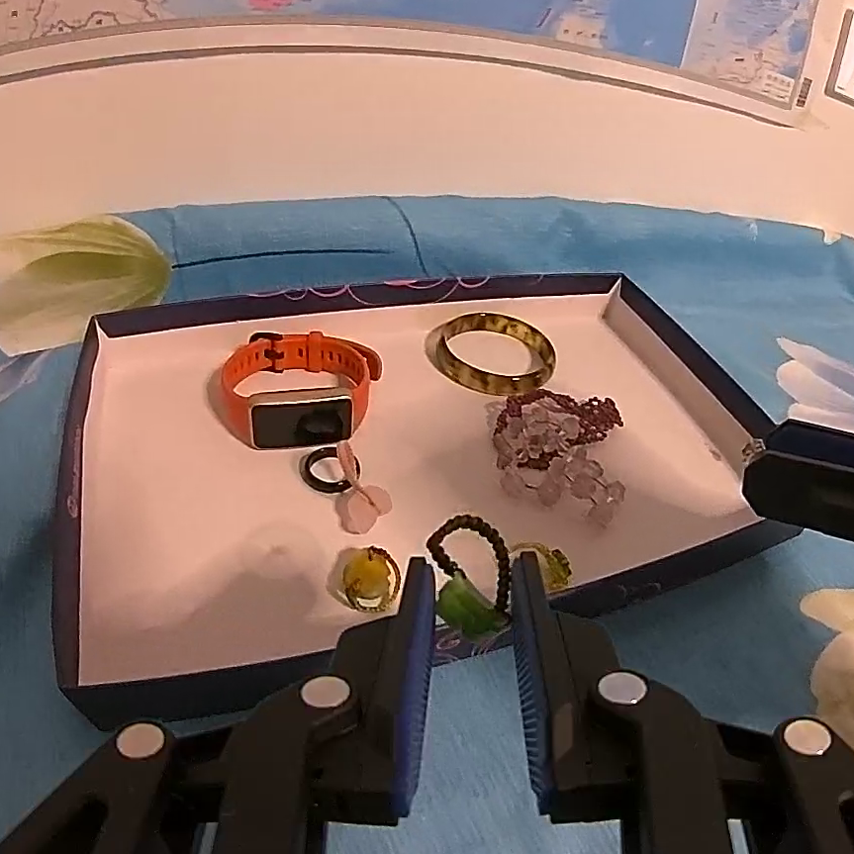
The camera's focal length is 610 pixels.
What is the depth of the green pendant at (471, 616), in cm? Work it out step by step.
True size ≈ 1.4 cm
Endpoints: (442, 587), (489, 634)
Size in the image = √((489 − 442)² + (634 − 587)²) = 66 px
Depth = focal length × true size ÷ size in the image = 610 × 1.4 ÷ 66 = 12.9 cm
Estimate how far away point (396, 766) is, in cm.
7.0
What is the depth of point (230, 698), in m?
0.151
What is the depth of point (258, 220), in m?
0.325
